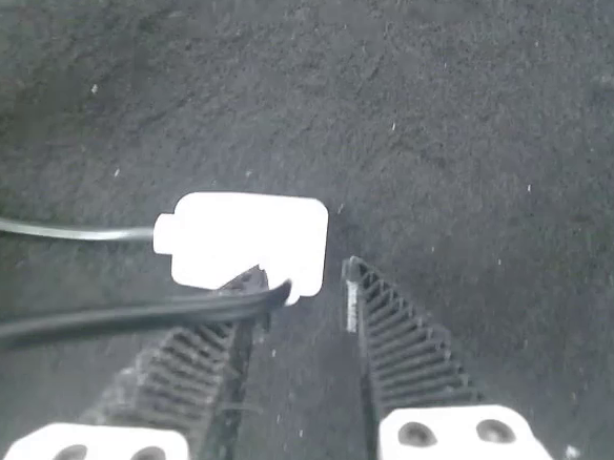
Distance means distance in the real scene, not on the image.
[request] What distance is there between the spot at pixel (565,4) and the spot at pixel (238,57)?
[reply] 0.121m
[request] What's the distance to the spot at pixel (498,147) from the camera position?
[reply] 0.177m
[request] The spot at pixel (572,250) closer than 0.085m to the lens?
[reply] no
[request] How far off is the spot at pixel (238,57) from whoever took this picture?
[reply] 0.163m
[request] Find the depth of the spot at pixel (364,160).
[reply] 0.172m
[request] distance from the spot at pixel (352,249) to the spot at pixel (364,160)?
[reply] 0.033m
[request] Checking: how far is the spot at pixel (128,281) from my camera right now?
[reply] 0.169m
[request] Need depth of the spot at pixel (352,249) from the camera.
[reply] 0.176m
